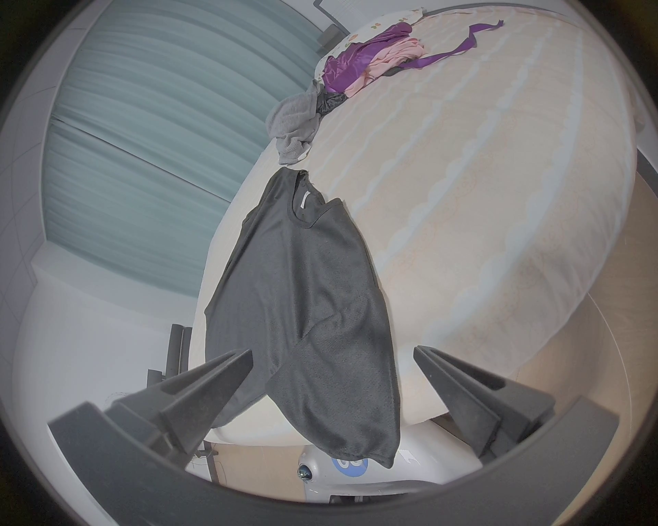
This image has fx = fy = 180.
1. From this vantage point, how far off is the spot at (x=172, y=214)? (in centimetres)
139
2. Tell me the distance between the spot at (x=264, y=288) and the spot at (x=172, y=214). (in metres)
1.89
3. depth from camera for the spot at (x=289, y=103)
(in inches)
15
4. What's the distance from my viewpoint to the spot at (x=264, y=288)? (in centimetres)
30
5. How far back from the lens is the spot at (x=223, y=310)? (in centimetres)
44
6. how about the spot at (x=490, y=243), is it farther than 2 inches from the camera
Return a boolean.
True
